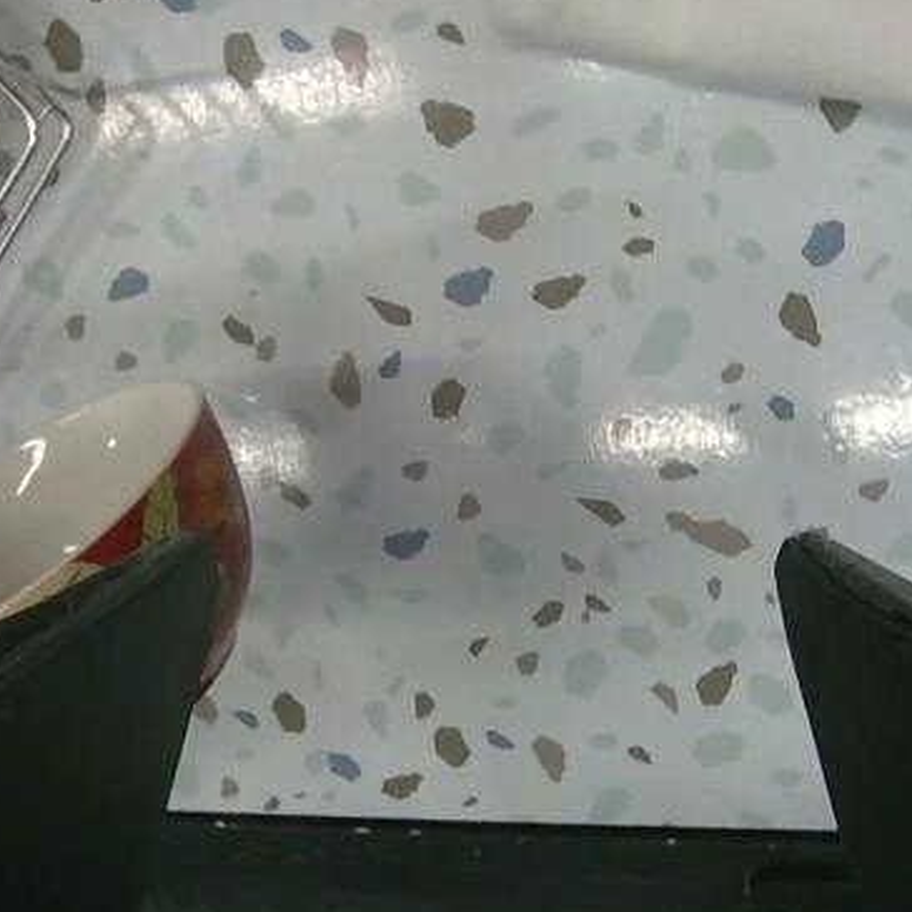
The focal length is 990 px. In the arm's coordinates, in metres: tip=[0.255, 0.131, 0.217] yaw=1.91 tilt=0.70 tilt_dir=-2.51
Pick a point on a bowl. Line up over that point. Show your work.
Bowl: at (61, 517)
Spot straight below the gripper: (634, 371)
Error right in the image ~ -0.150 m
Error up in the image ~ -0.031 m
Image right, in the arm's axes = (cos(yaw), sin(yaw)) = (cos(1.91), sin(1.91)) = (-0.333, 0.943)
Image up, in the arm's axes = (-sin(yaw), cos(yaw)) = (-0.943, -0.333)
Move = error right * image right + error up * image up = -0.150 * (-0.333, 0.943) + (-0.031) * (-0.943, -0.333) = (0.079, -0.131) m
Goal = tip + move = (0.255, 0.131) + (0.079, -0.131) = (0.334, 0.000) m
Distance to move = sqrt(0.079**2 + (-0.131)**2) = 0.153 m
Lined up already (within 0.02 m)? 0.153 >= 0.02, so no
